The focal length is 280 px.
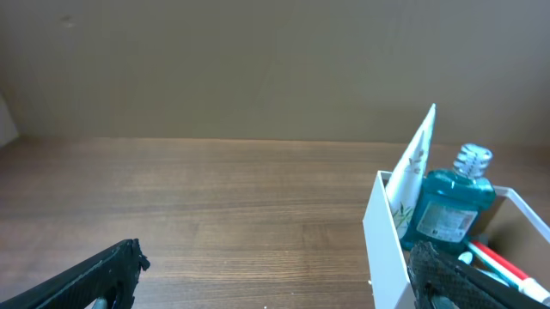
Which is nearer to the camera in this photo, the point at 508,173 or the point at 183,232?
the point at 183,232

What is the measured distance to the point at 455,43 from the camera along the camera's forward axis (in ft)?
1.896

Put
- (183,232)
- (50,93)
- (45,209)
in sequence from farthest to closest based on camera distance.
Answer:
(50,93)
(45,209)
(183,232)

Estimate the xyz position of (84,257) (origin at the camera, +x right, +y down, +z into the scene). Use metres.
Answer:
(-0.259, 0.139, 0.374)

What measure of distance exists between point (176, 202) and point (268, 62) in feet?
1.105

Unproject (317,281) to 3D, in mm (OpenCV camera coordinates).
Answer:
(54, 164, 363)

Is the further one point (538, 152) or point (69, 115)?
point (538, 152)

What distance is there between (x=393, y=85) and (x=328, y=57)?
0.540 feet

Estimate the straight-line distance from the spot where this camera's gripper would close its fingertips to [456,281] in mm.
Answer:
53

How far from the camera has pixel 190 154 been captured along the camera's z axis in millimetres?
611

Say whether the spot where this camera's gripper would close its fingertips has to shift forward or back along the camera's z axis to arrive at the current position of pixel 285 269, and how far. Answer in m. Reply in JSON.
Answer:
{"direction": "forward", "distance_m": 0.279}

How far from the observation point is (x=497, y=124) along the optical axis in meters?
0.690

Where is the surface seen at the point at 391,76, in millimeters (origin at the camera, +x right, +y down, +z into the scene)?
(255, -174, 613)

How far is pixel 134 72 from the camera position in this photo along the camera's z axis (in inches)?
23.22

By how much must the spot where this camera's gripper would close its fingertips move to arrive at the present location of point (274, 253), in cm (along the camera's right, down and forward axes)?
(-0.1, 10.6, 30.2)

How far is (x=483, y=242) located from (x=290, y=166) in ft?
1.137

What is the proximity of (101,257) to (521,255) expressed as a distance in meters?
0.462

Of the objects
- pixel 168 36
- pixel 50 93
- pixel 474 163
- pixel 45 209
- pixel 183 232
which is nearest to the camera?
pixel 474 163

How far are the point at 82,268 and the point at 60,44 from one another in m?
0.664

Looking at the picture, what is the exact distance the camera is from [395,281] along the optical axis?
0.277 m

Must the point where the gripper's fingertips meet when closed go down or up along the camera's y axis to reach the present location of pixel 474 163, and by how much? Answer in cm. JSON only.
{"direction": "up", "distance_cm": 2.4}

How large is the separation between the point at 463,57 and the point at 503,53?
0.276 feet

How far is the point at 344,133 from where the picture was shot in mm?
688

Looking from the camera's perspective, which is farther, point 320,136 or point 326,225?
point 320,136

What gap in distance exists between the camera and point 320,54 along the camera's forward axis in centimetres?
58.2

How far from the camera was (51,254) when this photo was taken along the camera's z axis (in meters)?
0.377

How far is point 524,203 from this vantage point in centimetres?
35.5
